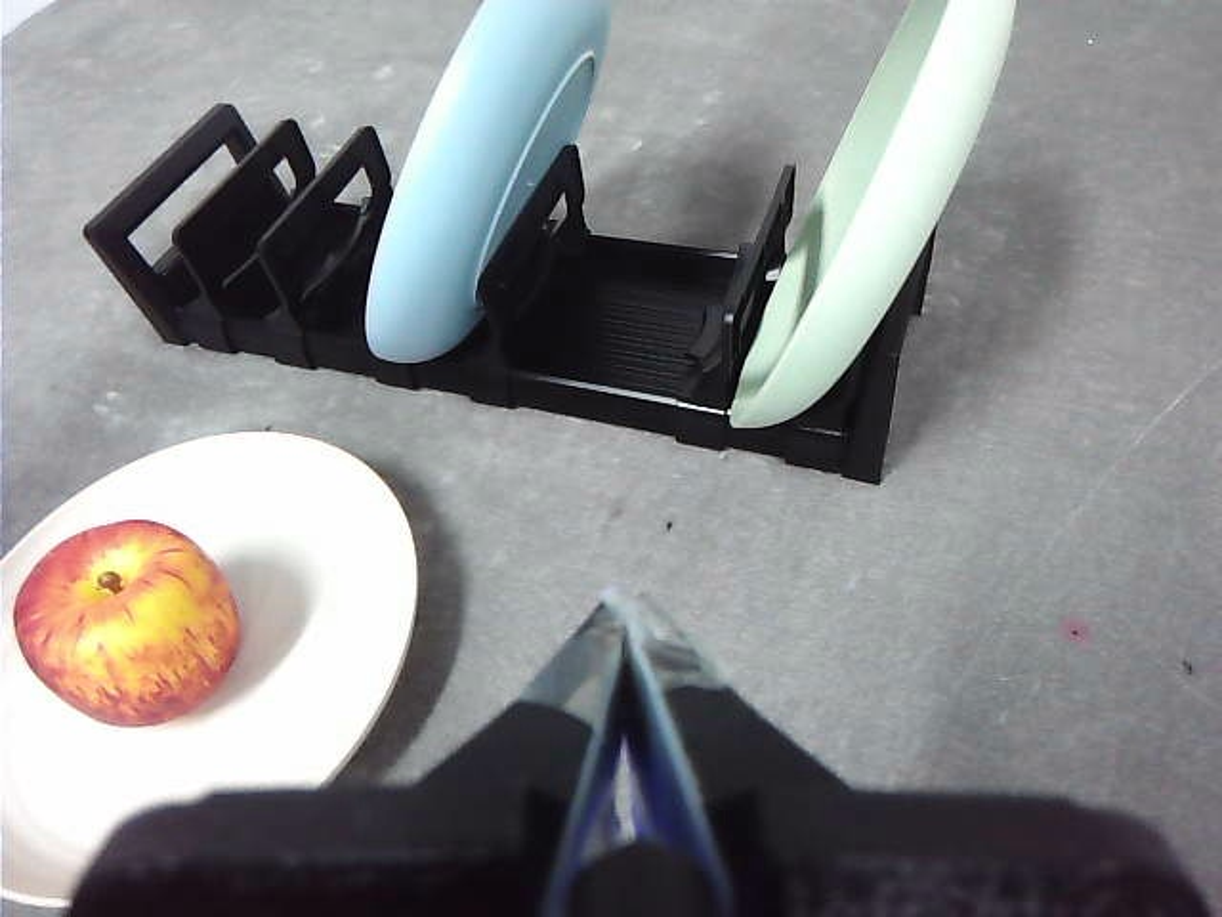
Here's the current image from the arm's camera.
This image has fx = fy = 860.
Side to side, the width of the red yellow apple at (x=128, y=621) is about 0.08 meters.
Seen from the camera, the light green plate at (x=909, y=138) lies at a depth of 0.24 meters.
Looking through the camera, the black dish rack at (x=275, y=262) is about 0.42 meters away.
